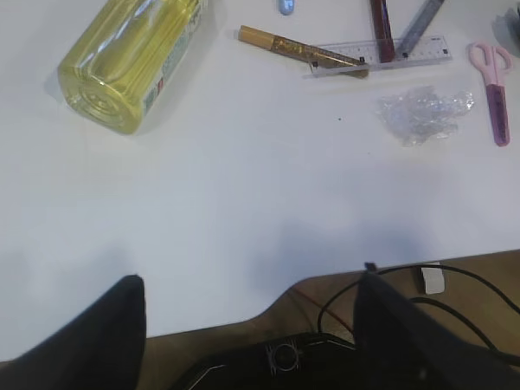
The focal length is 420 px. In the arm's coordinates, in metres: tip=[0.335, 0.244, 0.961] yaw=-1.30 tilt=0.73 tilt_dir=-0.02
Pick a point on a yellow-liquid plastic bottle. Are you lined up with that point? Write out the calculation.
Yellow-liquid plastic bottle: pixel (117, 68)
Going straight down, the gripper lands at: (177, 322)
Offset right in the image ≈ -0.056 m
Offset up in the image ≈ 0.164 m
Image right, in the arm's axes = (cos(yaw), sin(yaw)) = (cos(-1.30), sin(-1.30)) = (0.267, -0.964)
Image up, in the arm's axes = (-sin(yaw), cos(yaw)) = (0.964, 0.267)
Move = offset right · image right + offset up · image up = -0.056 · (0.267, -0.964) + 0.164 · (0.964, 0.267) = (0.143, 0.098) m
Goal = tip + move = (0.335, 0.244) + (0.143, 0.098) = (0.478, 0.342) m
Distance to move = √(0.143² + 0.098²) = 0.173 m
Lined up (within 0.02 m)? 0.173 ≥ 0.02, so no
